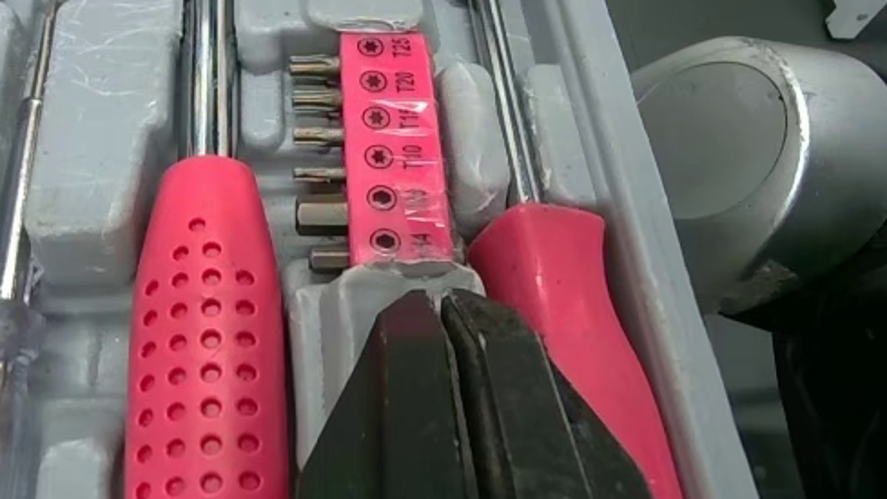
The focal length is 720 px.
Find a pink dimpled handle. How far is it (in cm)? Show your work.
Location: (207, 496)
Endpoints: (129, 415), (285, 418)
Apparent size = √((285 - 129)² + (418 - 415)²) = 156 px
True size ≈ 2.0 cm
Distance = focal length × true size / apparent size = 720 × 2.0 / 156 = 9.2 cm
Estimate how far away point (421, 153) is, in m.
0.12
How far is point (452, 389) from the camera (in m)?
0.07
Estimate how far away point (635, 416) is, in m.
0.10
